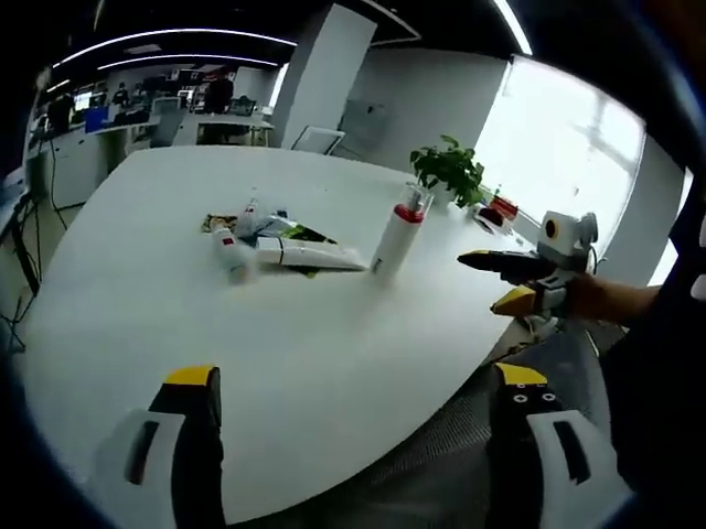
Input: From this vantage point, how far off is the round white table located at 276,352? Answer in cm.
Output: About 22.4 centimetres.
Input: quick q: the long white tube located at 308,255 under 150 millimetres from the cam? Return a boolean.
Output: False
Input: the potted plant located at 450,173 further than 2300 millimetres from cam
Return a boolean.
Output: False
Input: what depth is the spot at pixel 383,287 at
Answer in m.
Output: About 0.384 metres.
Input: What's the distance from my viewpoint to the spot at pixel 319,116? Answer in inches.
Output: About 100.7 inches.
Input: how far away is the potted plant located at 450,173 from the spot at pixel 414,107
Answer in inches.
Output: About 93.2 inches.
